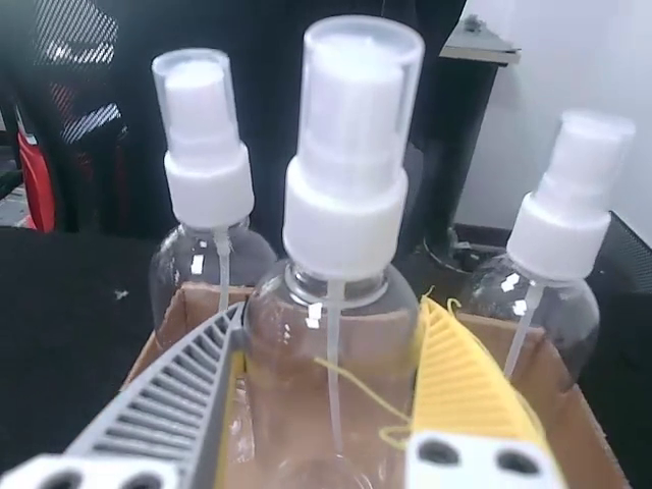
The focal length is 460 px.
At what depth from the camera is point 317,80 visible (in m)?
0.077

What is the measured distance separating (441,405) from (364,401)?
2.1cm

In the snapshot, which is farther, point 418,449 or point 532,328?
point 532,328

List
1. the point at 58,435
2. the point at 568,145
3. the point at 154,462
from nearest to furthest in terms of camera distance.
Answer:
the point at 154,462 → the point at 568,145 → the point at 58,435

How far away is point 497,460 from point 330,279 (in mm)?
44

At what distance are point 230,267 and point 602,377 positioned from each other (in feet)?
0.698

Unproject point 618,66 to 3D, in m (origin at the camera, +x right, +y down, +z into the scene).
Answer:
(0.823, -0.459, 1.248)

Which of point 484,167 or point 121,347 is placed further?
point 484,167

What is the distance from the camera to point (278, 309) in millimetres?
107

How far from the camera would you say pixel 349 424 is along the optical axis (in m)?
0.113

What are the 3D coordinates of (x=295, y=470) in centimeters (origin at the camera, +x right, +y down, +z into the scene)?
(-0.5, 6.0, 12.1)

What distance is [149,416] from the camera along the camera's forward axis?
86 millimetres

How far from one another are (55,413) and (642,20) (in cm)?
148.4

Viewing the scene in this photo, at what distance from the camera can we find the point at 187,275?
0.462 ft

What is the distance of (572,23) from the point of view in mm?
1352

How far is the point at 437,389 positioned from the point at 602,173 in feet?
0.208

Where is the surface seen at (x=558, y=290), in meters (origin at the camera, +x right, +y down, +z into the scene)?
(0.068, 0.015, 0.130)

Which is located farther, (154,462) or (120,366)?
(120,366)

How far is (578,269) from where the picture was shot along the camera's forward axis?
4.85 inches

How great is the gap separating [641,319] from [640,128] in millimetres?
1131

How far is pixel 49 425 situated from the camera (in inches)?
7.55

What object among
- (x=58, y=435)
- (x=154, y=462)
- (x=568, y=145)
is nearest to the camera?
(x=154, y=462)

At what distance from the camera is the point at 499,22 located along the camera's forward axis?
1.427 metres
